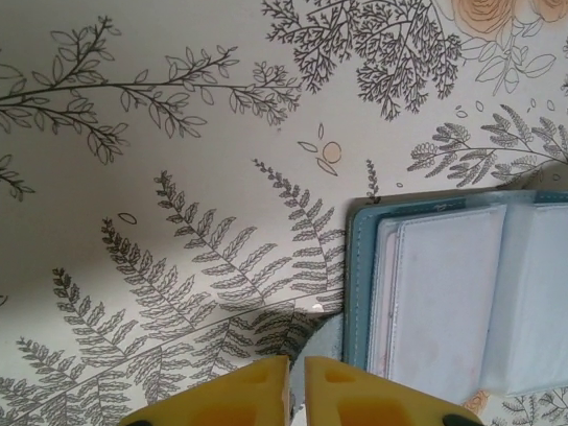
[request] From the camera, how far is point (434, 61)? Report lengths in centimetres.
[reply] It's about 14.9 cm away.
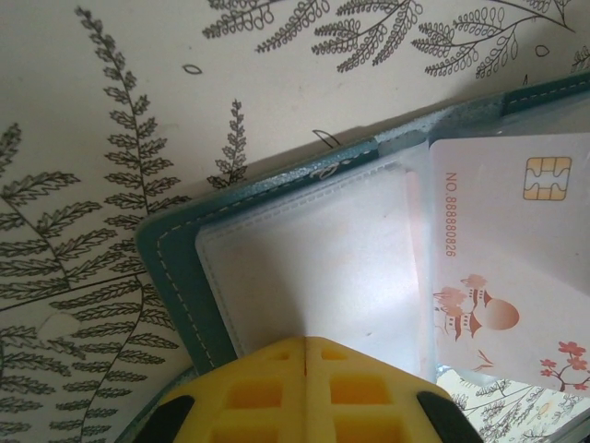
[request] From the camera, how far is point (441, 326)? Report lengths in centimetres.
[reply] It's about 11.3 cm away.
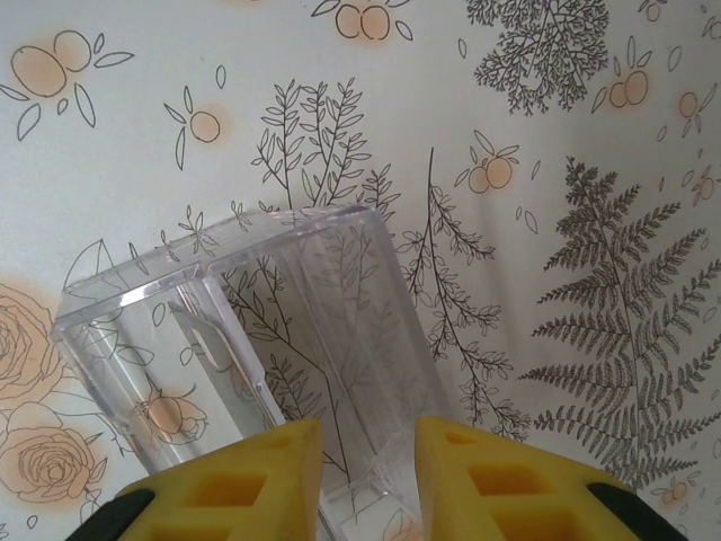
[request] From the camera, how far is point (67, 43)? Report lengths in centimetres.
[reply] It's about 11.3 cm away.
